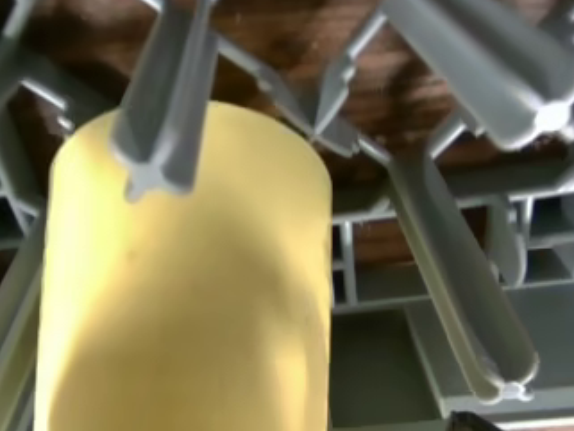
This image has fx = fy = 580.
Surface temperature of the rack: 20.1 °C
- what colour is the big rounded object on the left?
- It's yellow.
- camera distance: the spot at 0,149 less than the spot at 172,126? Return a boolean.
- false
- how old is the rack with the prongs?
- Can't tell from the photo.
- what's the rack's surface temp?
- 20.1 °C
- How far off is the small yellow cup near 181,351 from whoever took this picture?
- 105 millimetres
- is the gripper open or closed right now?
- I can't tell, the gripper's fingers aren't clearly in view.
